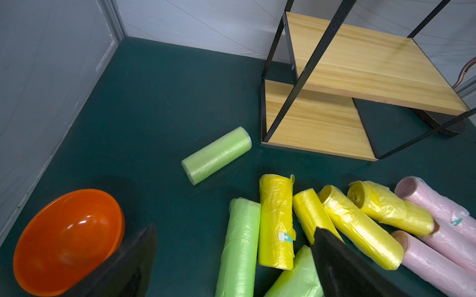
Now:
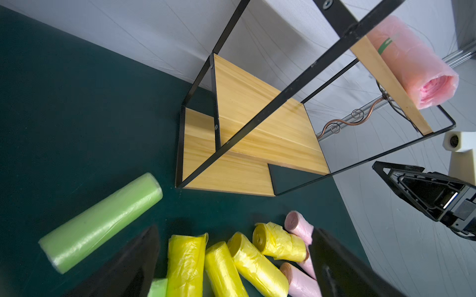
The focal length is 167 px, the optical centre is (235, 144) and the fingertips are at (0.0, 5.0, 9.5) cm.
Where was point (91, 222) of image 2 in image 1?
[206, 153]
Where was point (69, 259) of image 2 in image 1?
[198, 174]
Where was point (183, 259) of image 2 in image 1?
[272, 191]
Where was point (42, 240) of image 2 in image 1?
[184, 160]
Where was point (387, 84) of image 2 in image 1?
out of view
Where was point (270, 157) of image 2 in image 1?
[358, 89]
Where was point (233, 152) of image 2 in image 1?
[310, 86]
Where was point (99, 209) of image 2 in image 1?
[210, 146]
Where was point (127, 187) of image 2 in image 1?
[227, 134]
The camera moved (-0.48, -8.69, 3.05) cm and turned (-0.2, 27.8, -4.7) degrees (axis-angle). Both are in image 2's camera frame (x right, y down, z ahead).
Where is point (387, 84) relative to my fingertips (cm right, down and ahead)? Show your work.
Same point in image 1: out of view, so can't triangulate
Depth: about 18.3 cm
Right of the camera: about 16.7 cm
Down from the camera: about -6.1 cm
From the fingertips = (right, down, depth) - fingertips = (16.7, -6.1, 18.3) - (0.0, 5.0, 9.5) = (16.7, -11.1, 8.8) cm
Is that point where the fingertips would close? no
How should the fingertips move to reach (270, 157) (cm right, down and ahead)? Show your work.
Same point in image 1: (358, 89)
Lens distortion: small, but non-square pixels can throw off triangulation
Depth: about 27.4 cm
Right of the camera = (x - centre x) * depth / focal length = (270 - 235) * 27.4 / 167 = 5.7 cm
Down from the camera = (y - centre y) * depth / focal length = (157 - 144) * 27.4 / 167 = 2.1 cm
From the fingertips = (right, down, depth) - fingertips = (5.7, 2.1, 27.4) - (0.0, 5.0, 9.5) = (5.7, -2.9, 17.9) cm
Is that point where the fingertips would close? no
